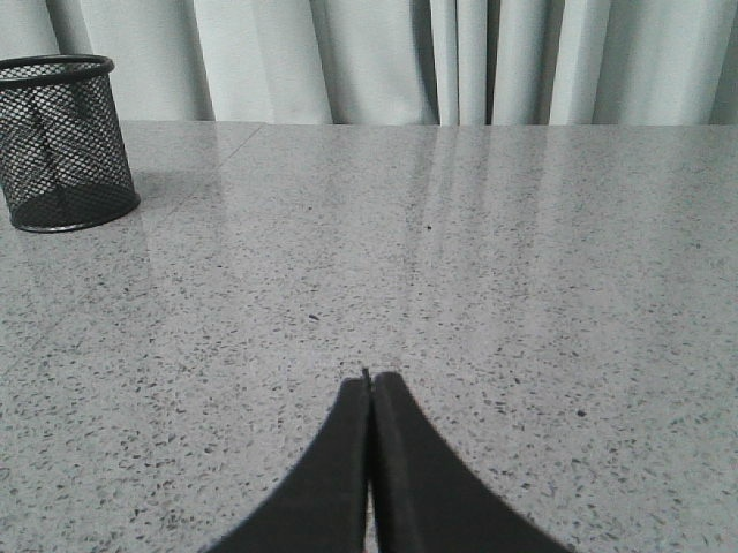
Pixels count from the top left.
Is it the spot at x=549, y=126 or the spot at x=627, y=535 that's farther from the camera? The spot at x=549, y=126 is farther.
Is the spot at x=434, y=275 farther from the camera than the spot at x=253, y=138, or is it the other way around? The spot at x=253, y=138 sits farther back.
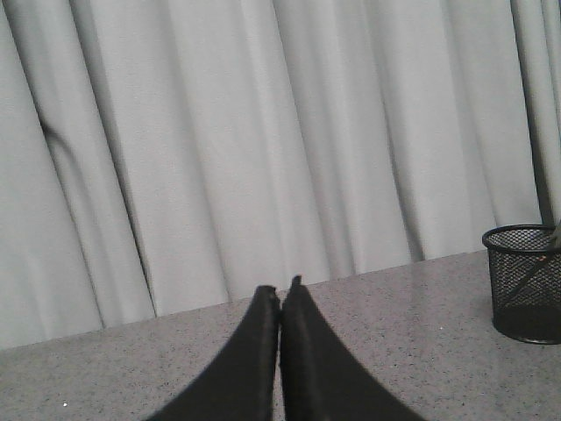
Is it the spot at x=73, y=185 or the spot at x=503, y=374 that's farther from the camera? The spot at x=73, y=185 is farther.
